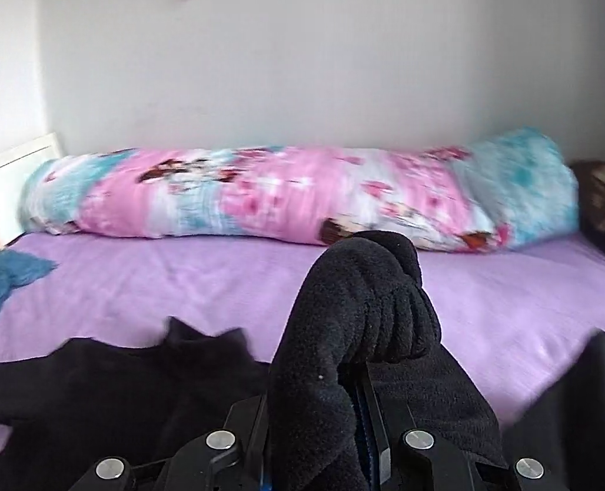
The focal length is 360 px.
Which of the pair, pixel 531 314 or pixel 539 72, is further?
pixel 539 72

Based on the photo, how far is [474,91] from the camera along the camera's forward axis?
1048 millimetres

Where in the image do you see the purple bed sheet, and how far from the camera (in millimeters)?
[219, 291], 785 millimeters

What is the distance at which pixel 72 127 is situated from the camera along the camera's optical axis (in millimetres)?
1383

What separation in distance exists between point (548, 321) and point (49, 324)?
1110 mm

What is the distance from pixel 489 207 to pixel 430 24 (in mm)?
647

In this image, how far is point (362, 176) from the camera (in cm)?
89.4

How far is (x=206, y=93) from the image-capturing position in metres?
1.239

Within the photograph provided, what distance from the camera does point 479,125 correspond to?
1093 millimetres

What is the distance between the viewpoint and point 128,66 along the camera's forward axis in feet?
4.042

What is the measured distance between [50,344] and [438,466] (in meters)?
0.823

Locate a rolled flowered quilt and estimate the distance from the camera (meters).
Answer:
(301, 197), 0.903 meters

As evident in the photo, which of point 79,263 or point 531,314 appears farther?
point 79,263

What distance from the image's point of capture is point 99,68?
49.15 inches

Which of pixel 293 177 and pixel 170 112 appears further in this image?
pixel 170 112

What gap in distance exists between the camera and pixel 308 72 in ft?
3.745

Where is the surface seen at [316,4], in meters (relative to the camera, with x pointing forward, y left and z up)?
(1.022, -0.036, 0.808)

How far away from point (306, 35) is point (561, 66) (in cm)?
89.1

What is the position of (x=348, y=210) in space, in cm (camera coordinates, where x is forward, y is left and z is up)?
(86.3, -10.9, 8.5)
